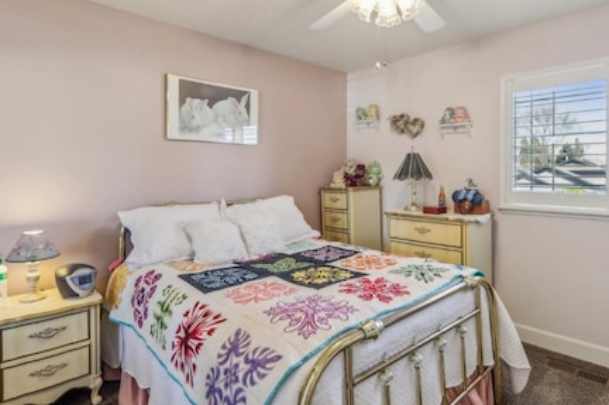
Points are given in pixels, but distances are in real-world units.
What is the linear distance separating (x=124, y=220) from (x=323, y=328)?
182cm

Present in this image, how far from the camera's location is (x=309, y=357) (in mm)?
1340

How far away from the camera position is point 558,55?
246 centimetres

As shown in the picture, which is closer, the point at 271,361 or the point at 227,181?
the point at 271,361

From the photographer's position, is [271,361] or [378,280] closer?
[271,361]

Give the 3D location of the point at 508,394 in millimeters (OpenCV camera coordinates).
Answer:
(1253, 1166, 2210)

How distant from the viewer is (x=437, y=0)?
2.30 metres

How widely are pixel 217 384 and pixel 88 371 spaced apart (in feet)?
4.56

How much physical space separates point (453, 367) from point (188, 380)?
121cm

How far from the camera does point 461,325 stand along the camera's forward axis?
185cm

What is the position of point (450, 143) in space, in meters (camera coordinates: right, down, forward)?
(1.35, -0.55, 3.24)

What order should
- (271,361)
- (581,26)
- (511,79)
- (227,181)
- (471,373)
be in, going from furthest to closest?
(227,181) → (511,79) → (581,26) → (471,373) → (271,361)

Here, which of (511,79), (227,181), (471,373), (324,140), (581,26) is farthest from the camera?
(324,140)

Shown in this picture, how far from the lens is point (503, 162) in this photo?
2846mm

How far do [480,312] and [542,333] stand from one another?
4.10ft

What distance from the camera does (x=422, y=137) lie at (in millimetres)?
3492

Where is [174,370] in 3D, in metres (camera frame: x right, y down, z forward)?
(-0.56, 0.74, 1.85)

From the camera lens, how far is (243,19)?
9.23ft

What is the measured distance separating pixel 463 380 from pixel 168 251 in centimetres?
193

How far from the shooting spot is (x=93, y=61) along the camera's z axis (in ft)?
9.07

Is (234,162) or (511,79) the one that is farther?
(234,162)

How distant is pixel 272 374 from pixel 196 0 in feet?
7.80

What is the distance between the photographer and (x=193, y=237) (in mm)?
2675
